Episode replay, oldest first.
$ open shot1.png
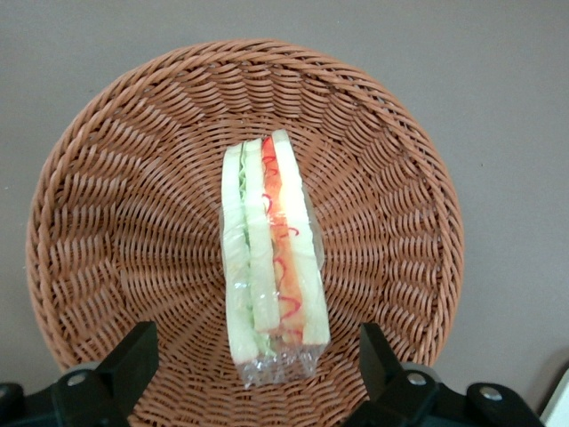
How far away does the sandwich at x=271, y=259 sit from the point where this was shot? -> ~16.4cm.
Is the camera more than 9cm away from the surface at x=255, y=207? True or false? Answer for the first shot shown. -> True.
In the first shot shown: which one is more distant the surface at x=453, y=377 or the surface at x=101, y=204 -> The surface at x=453, y=377.
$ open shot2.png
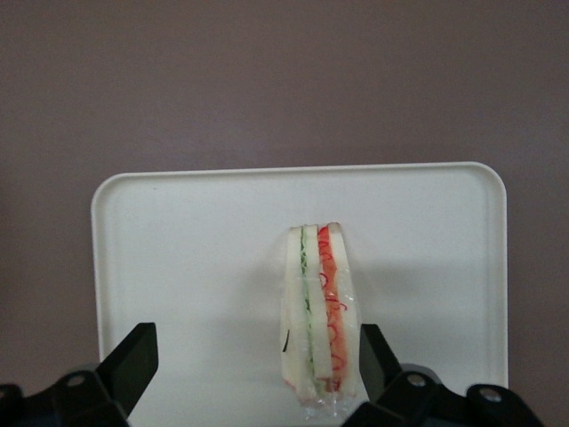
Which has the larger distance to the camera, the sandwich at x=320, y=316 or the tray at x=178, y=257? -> The tray.
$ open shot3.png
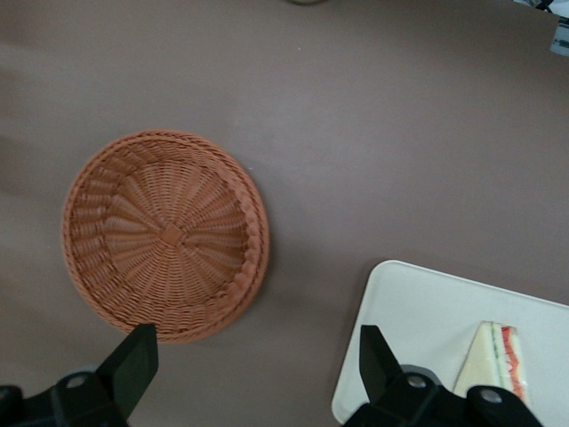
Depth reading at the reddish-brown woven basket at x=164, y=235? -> ~51.0cm.
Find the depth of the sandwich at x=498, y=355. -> ~46.8cm.
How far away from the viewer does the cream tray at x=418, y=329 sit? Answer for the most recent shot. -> ~50.6cm.
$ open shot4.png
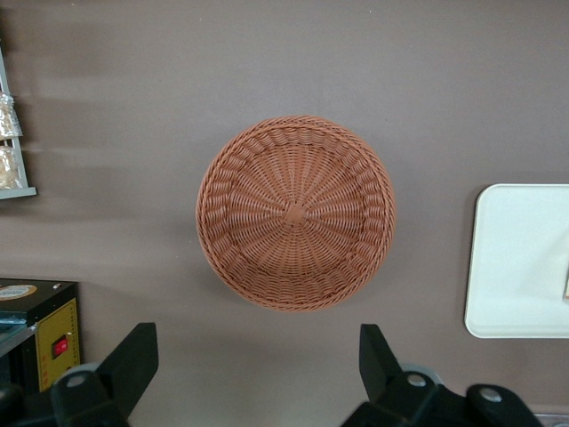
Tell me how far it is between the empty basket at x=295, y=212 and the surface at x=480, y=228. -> ~30.5cm.
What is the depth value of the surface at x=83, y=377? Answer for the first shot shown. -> ~10.6cm.
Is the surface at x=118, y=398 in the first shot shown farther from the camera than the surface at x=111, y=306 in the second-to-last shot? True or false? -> False.
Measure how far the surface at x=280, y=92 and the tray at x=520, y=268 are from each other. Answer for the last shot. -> ~49.2cm.
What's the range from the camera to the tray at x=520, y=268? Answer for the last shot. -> ~57.6cm.
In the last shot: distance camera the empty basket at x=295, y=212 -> ~55.1cm.
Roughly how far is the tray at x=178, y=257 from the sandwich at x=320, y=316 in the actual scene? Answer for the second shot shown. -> ~14.6cm.
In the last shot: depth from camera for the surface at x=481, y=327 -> ~59.2cm.
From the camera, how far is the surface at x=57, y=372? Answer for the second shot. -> ~32.8cm.
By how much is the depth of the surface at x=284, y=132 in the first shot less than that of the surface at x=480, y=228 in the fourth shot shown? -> 33.7cm.
